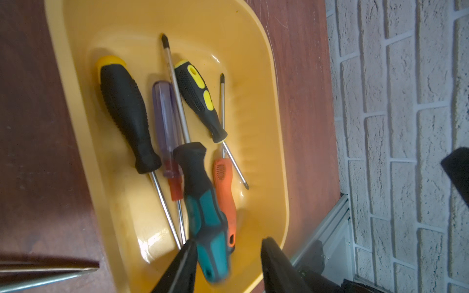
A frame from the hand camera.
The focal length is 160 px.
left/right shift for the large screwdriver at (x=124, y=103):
8.0cm left
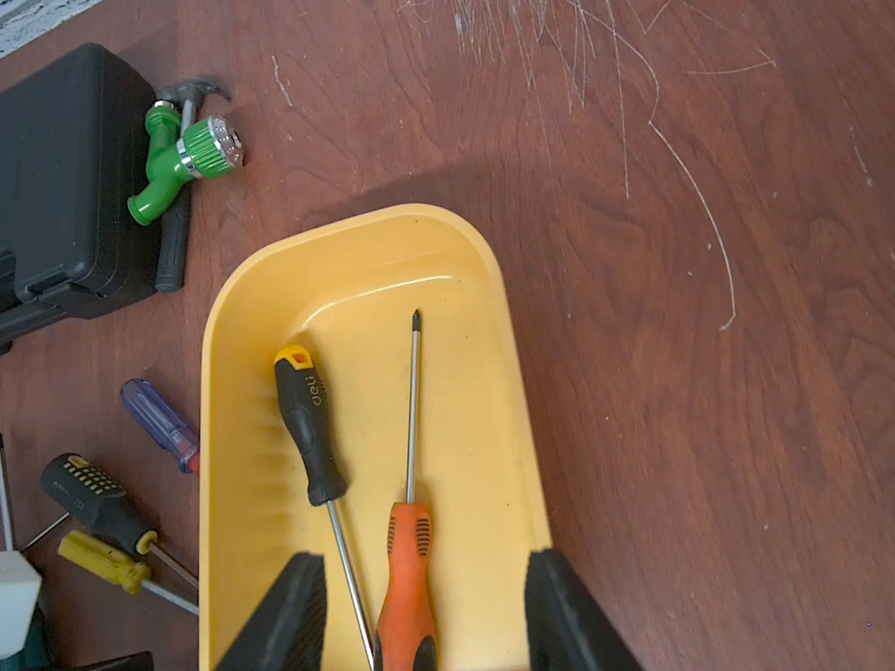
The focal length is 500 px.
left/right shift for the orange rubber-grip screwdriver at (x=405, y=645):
1.2cm left
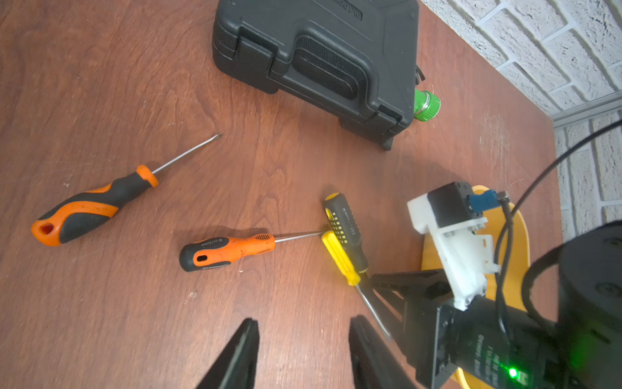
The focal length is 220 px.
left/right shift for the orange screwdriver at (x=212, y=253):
8.1cm left
